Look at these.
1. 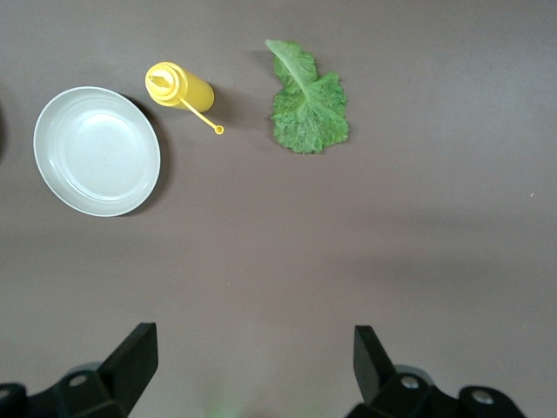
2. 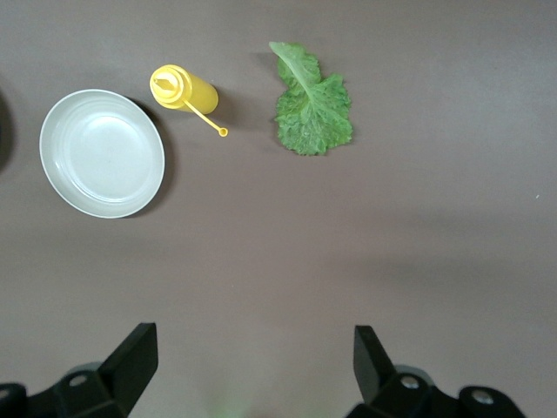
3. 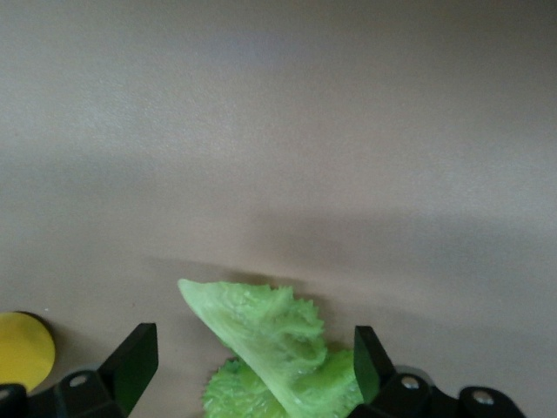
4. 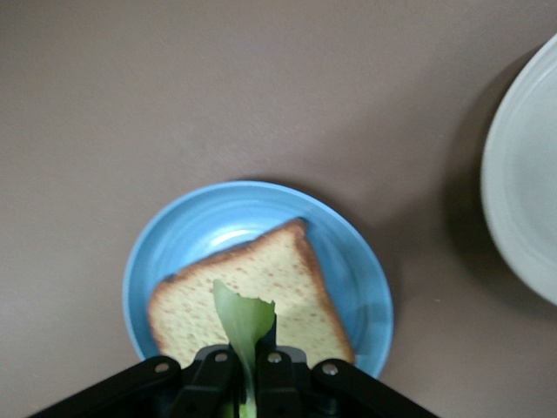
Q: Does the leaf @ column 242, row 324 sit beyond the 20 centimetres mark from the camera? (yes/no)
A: no
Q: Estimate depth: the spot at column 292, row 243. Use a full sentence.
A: The distance between the lens and the spot at column 292, row 243 is 22.2 centimetres.
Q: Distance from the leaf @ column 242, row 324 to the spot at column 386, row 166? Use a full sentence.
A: Measured point to point, the spot at column 386, row 166 and the leaf @ column 242, row 324 are 15.6 centimetres apart.
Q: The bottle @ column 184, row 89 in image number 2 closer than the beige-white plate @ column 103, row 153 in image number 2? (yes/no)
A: yes
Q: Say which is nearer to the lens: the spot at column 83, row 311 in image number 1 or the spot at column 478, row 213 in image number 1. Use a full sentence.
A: Out of the spot at column 83, row 311 in image number 1 and the spot at column 478, row 213 in image number 1, closest to the camera is the spot at column 478, row 213 in image number 1.
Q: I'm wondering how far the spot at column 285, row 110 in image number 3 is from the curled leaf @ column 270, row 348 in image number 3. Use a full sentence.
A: As the crow flies, the curled leaf @ column 270, row 348 in image number 3 to the spot at column 285, row 110 in image number 3 is 12.2 centimetres.
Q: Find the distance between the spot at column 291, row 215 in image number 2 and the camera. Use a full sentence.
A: Looking through the camera, the spot at column 291, row 215 in image number 2 is about 54.7 centimetres away.
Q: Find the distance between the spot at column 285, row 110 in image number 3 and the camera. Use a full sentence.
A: The depth of the spot at column 285, row 110 in image number 3 is 18.2 centimetres.
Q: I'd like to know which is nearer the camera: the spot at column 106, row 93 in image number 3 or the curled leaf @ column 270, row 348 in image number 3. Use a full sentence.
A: Checking the spot at column 106, row 93 in image number 3 against the curled leaf @ column 270, row 348 in image number 3, the one with less depth is the curled leaf @ column 270, row 348 in image number 3.
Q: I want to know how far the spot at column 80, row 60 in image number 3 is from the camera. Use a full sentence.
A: Looking through the camera, the spot at column 80, row 60 in image number 3 is about 18.5 centimetres away.
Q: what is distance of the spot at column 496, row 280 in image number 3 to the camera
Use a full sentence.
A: The distance from the camera to the spot at column 496, row 280 in image number 3 comes out to 18.3 centimetres.
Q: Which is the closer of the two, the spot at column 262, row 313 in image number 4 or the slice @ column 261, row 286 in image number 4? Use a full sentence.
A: The spot at column 262, row 313 in image number 4 and the slice @ column 261, row 286 in image number 4 differ in depth, and the closer of them is the spot at column 262, row 313 in image number 4.
